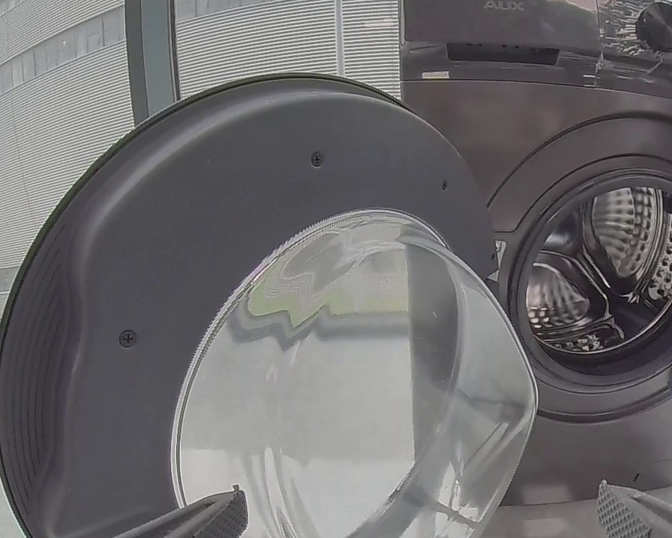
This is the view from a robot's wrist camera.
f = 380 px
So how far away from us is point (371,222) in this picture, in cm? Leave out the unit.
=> 23.8
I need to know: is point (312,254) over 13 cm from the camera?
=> yes
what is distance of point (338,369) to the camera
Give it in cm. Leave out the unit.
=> 24.1
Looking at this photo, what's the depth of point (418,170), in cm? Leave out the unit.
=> 26.0
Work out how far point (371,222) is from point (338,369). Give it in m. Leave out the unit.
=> 0.097
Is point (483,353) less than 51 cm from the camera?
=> yes
